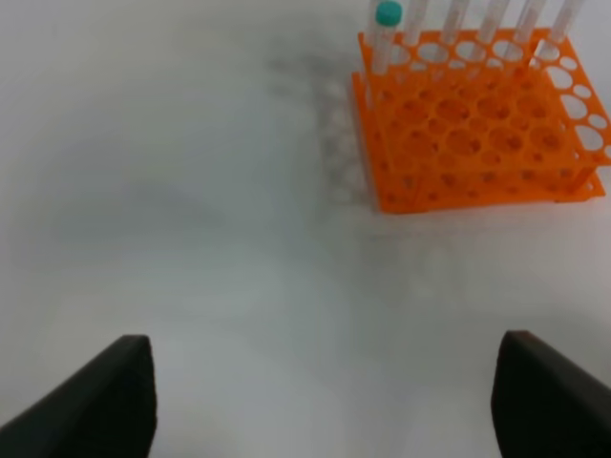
(1) How long would a straight line from pixel (55, 273) to pixel (232, 234) be? Use centimetres.
Solution: It comes to 14.4 cm.
(2) What's the as-the-crow-flies distance from pixel (82, 317) to pixel (361, 174)? Use centimetres.
Solution: Somewhere around 27.6 cm.
(3) Camera-to-pixel (55, 273) range? Use centimetres.
Solution: 47.1 cm from the camera.
